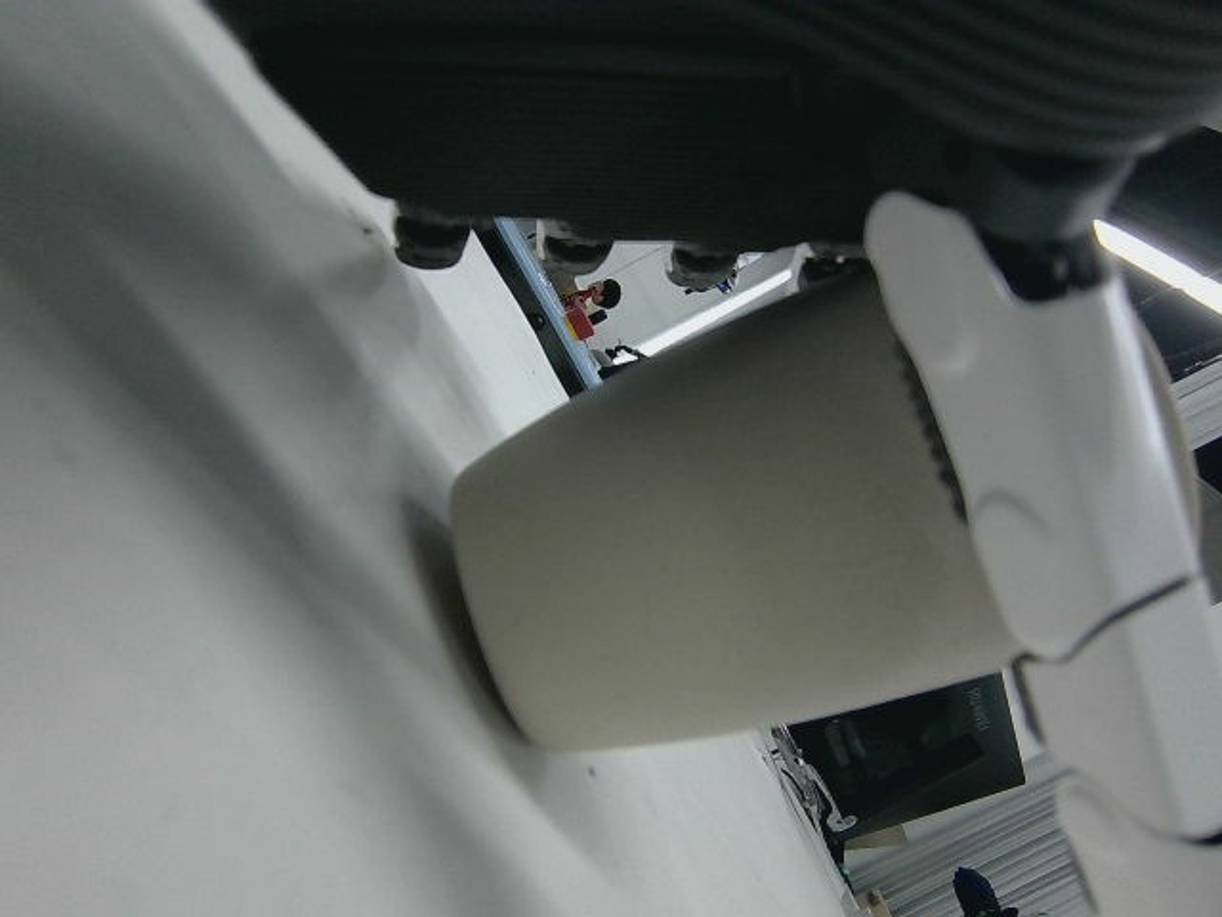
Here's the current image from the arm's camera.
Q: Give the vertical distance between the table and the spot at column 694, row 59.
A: 6.5 cm
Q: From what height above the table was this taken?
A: 4.7 cm
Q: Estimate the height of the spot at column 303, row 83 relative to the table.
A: 3.1 cm
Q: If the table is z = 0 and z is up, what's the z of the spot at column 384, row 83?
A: 3.8 cm
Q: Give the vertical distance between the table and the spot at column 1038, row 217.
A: 8.2 cm
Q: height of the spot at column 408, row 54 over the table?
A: 4.2 cm
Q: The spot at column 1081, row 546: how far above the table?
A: 7.5 cm
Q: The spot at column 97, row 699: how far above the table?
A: 0.0 cm
